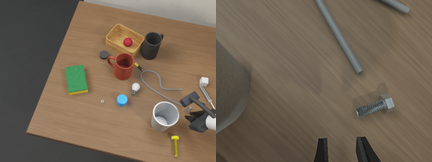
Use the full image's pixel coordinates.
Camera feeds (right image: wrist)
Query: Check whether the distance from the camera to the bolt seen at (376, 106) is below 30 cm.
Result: yep
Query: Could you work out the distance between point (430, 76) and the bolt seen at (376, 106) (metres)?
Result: about 0.060 m
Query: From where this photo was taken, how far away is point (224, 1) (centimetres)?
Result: about 14.0 cm
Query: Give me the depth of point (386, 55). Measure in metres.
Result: about 0.148 m
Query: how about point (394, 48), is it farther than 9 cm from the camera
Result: yep
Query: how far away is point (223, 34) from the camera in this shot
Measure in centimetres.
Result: about 13.7 cm
